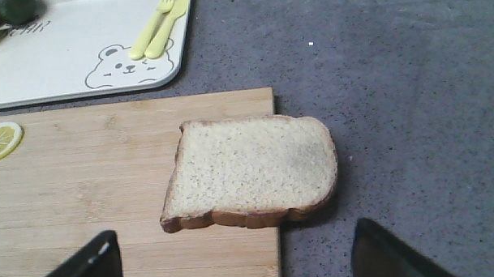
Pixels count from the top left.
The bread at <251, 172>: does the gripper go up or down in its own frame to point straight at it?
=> down
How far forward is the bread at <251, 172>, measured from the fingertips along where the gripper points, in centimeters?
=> 20
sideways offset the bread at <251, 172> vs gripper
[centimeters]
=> right: 1
